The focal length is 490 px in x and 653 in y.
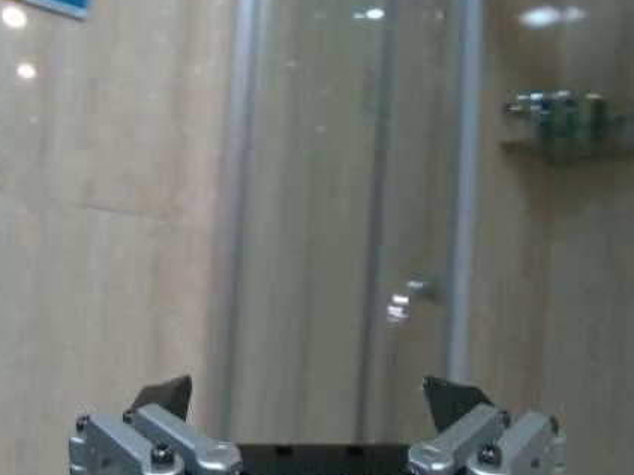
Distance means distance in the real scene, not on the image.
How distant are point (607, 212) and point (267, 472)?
1.198 meters

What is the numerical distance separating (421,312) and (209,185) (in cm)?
46.8

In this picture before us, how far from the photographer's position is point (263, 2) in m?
0.819

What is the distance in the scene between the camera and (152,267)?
30.05 inches

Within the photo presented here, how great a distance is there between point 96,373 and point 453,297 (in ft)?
1.811

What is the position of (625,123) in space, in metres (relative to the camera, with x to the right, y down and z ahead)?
(0.659, -0.183, 1.079)

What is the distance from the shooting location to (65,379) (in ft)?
2.303

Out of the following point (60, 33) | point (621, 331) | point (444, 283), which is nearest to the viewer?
point (444, 283)

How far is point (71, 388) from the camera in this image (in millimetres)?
707

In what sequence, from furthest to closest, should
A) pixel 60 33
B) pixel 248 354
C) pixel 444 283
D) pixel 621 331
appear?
pixel 621 331
pixel 248 354
pixel 60 33
pixel 444 283

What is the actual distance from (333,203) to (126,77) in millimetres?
367

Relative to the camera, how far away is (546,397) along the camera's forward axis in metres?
1.212

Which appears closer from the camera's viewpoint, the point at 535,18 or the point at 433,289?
the point at 433,289

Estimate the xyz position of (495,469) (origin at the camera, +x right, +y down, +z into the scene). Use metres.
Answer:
(0.049, 0.048, 0.138)

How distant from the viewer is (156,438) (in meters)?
0.145

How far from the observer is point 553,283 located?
48.35 inches

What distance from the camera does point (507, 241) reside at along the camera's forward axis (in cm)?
116.6

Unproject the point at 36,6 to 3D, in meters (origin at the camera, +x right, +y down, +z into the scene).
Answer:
(-0.410, -0.254, 0.682)

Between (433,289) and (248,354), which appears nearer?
(433,289)

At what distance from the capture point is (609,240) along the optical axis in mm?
1124

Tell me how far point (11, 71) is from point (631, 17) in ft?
4.017

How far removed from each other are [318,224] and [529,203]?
624mm
